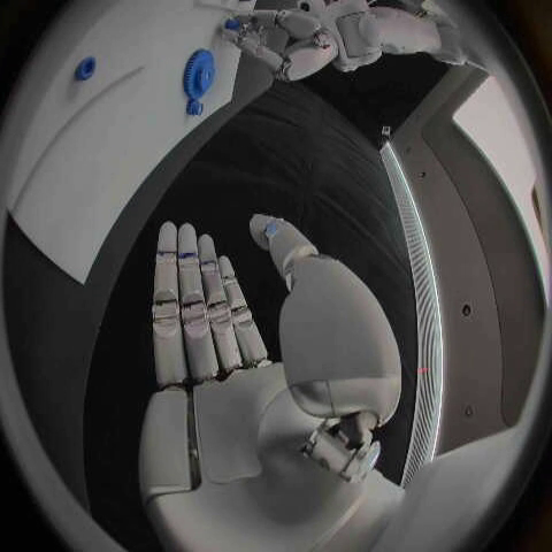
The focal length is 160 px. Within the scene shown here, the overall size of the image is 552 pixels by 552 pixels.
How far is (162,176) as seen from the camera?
181 millimetres

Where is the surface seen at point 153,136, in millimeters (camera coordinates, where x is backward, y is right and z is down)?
(-122, -139, -132)

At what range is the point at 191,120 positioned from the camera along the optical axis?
17.6cm

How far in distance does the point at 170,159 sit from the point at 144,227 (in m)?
0.092

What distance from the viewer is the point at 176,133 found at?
0.161 meters

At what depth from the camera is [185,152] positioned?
21.5 centimetres

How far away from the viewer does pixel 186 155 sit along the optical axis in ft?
0.739

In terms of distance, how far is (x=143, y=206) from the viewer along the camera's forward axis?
165 millimetres

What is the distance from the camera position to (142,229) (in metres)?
0.180

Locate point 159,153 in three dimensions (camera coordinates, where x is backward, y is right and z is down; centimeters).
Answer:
(-14.8, -14.8, -12.9)

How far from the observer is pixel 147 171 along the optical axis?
0.470ft

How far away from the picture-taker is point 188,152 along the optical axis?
224mm

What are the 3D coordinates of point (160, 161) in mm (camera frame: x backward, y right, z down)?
(-159, -153, -126)
